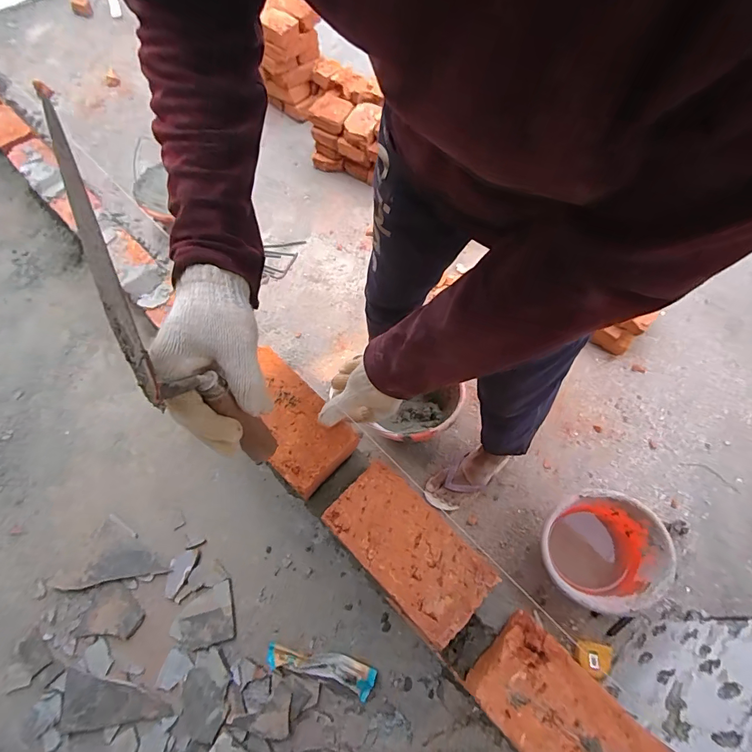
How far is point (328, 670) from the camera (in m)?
0.832
